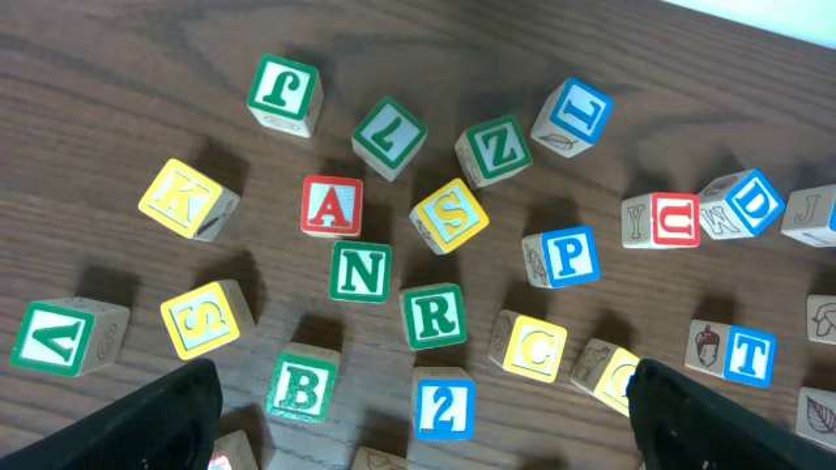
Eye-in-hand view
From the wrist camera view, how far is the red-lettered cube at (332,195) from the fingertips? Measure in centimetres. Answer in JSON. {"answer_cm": 14.0}
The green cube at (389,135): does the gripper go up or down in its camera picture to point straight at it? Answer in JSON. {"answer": "up"}
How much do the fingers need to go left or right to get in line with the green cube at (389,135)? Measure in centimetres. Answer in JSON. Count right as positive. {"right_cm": -1.6}
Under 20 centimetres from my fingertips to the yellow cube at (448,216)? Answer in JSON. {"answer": true}
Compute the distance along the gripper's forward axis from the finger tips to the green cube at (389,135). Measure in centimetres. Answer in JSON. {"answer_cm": 15.2}
